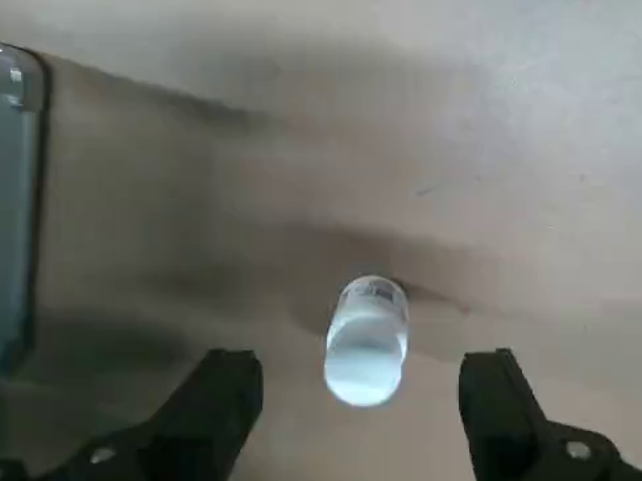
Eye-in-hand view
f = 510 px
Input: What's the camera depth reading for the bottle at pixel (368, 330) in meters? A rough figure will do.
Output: Close to 0.19 m.
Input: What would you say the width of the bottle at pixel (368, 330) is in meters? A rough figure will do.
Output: Just about 0.03 m.
